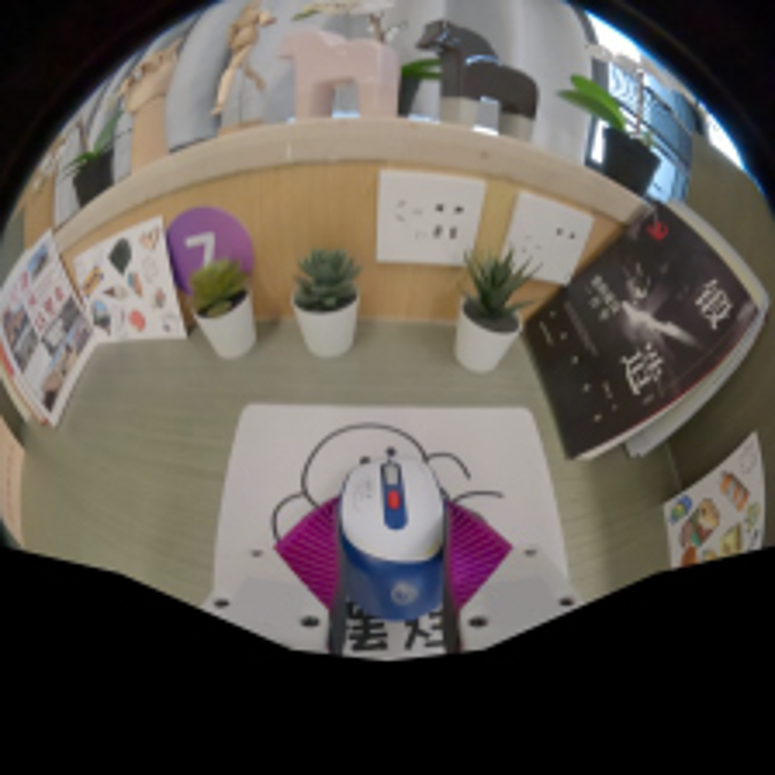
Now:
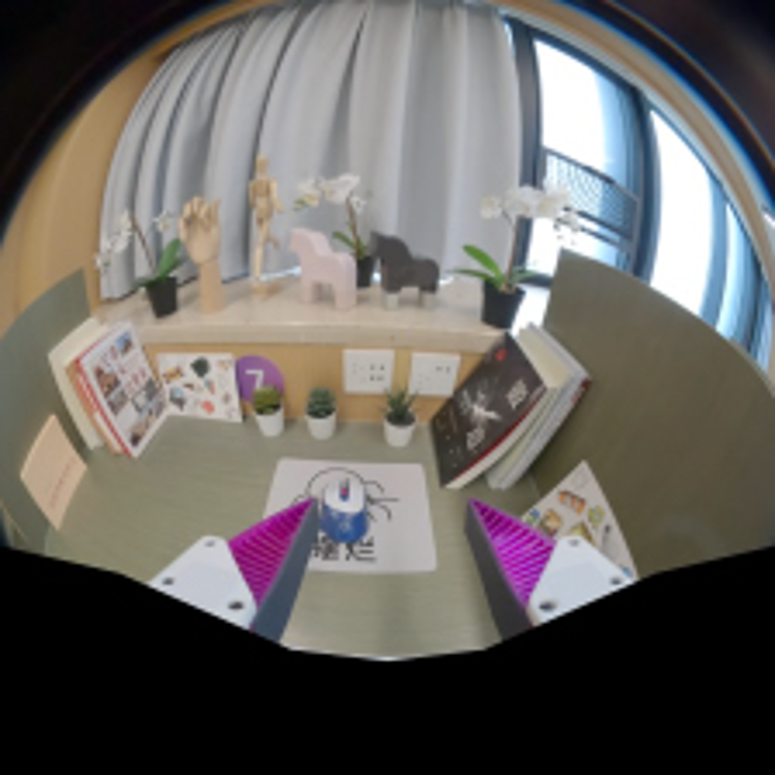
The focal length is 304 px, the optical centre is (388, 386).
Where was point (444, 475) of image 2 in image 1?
[570, 434]
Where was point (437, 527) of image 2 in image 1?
[571, 545]
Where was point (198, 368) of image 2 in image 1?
[118, 259]
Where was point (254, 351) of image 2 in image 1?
[196, 200]
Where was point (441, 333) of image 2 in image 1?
[569, 169]
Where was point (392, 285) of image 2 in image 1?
[467, 90]
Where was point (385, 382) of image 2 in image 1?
[465, 241]
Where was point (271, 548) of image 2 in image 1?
on the gripper
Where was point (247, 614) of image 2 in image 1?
on the gripper
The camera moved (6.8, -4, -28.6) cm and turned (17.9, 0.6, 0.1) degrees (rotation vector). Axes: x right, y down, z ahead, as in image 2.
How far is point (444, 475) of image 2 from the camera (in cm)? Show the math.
Match in image 1: (570, 434)
Lens distortion: too large to triangulate
Depth: about 49.4 cm
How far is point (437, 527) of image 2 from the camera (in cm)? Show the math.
Match in image 1: (571, 545)
Lens distortion: too large to triangulate
Depth: about 42.2 cm
